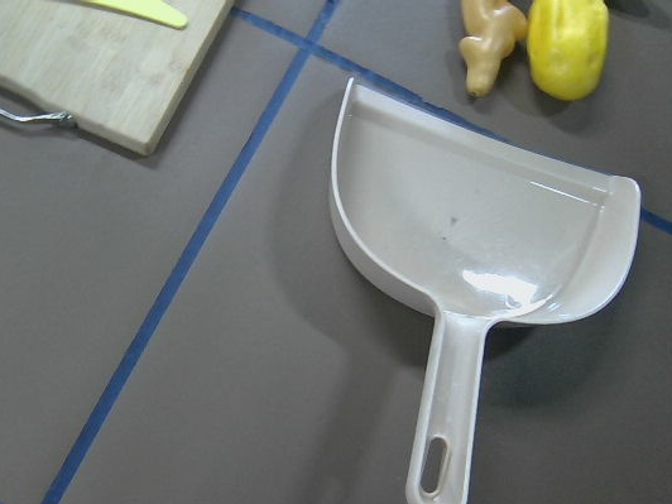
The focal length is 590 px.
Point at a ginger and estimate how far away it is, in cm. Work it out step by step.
Position in the image: (494, 24)
Endpoints: (460, 48), (513, 48)
Size in pixels = 513 - 460 = 53 px
Real size ≈ 4.2 cm
Distance = focal length · real size / size in pixels = 590 · 4.2 / 53 = 46.8 cm
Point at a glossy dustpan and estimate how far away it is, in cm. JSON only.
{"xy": [483, 233], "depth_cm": 44.1}
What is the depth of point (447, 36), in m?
0.481
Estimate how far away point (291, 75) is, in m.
0.458
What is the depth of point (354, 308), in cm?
41.9
